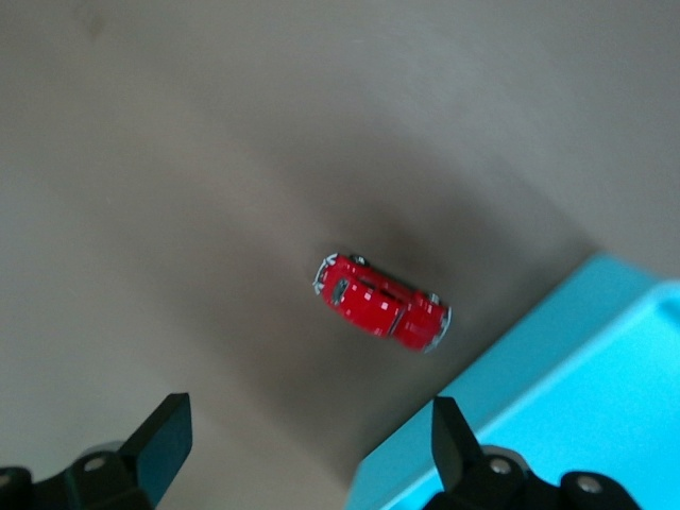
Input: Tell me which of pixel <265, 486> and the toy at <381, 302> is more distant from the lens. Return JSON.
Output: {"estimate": "pixel <265, 486>"}
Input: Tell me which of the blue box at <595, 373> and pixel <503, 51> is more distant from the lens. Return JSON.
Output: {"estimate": "blue box at <595, 373>"}
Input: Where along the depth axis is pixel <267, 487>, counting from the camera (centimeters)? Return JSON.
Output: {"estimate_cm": 44.5}
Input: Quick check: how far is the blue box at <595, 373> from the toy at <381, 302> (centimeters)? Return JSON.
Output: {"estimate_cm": 19.1}
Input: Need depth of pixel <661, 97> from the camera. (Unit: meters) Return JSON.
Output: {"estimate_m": 0.277}
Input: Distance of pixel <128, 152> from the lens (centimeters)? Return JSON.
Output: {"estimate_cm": 36.9}
